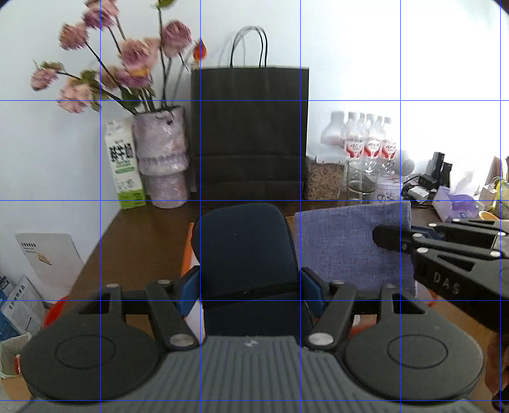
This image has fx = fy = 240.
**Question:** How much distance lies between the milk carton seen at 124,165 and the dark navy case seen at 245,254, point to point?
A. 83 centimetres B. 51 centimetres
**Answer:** B

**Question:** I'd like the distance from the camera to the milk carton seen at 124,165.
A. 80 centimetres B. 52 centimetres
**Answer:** B

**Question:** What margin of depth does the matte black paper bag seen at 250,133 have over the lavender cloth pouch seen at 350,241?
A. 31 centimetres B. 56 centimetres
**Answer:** A

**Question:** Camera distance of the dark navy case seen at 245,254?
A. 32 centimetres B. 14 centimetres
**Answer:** B

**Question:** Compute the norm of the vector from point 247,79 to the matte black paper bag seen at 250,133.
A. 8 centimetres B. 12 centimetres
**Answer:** B

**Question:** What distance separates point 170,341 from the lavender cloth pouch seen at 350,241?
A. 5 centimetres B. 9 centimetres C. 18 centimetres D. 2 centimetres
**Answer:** C

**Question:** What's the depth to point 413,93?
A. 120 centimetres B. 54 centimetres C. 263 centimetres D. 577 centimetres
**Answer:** B

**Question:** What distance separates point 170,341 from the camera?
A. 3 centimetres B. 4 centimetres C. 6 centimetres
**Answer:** C

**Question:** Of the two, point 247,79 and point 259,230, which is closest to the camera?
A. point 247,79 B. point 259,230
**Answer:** B

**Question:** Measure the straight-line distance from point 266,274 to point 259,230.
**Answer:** 3 centimetres

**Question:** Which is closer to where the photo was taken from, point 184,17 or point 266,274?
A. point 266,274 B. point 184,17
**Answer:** A

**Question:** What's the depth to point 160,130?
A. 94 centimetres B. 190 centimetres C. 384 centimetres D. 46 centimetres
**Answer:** D

